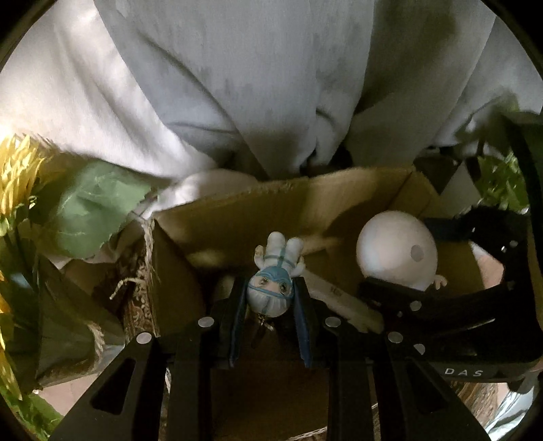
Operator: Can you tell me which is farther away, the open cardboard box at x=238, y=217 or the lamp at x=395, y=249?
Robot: The open cardboard box.
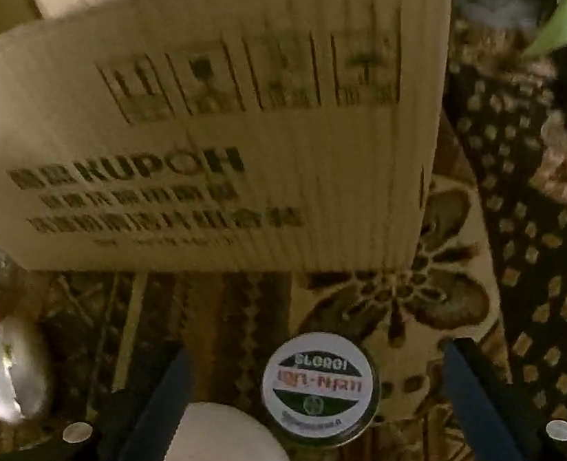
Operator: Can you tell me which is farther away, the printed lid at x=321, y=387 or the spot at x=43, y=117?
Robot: The printed lid at x=321, y=387.
